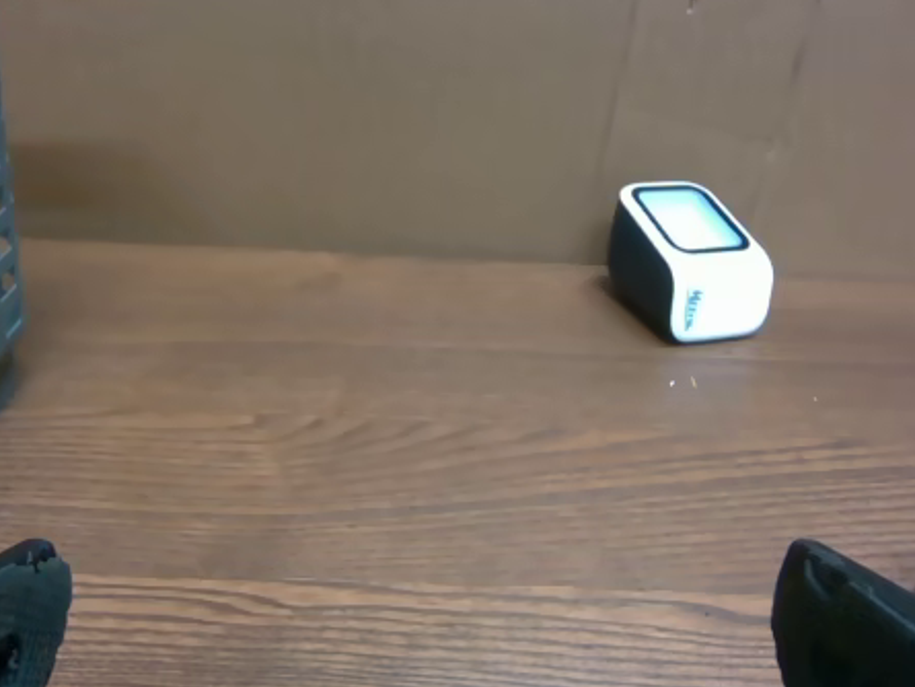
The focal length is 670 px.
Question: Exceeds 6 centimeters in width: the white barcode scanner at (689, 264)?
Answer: yep

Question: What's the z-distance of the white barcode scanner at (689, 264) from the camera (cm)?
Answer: 48.2 centimeters

